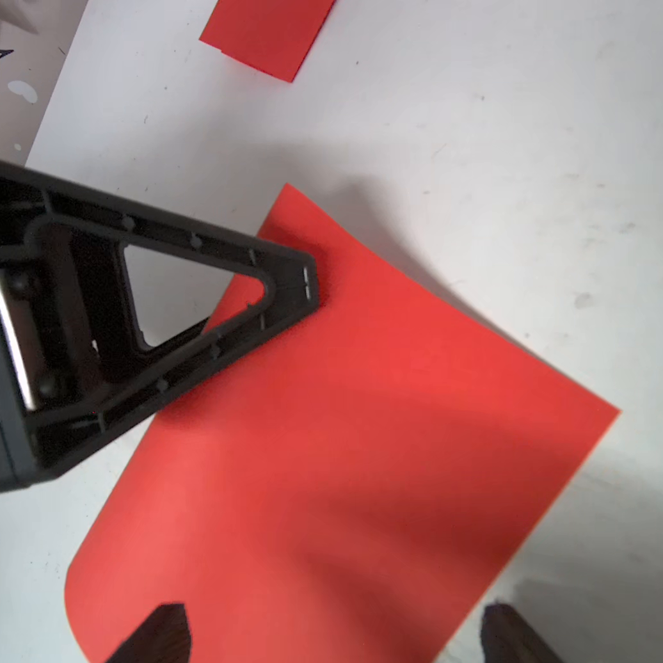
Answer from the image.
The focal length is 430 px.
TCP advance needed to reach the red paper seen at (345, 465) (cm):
4.0
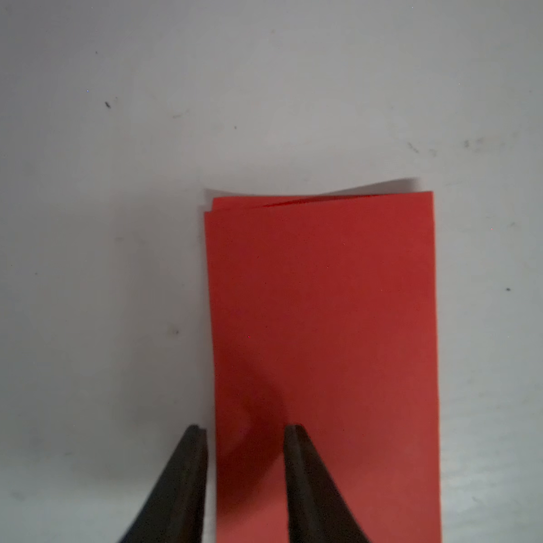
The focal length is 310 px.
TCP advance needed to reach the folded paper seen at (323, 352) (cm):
1.3
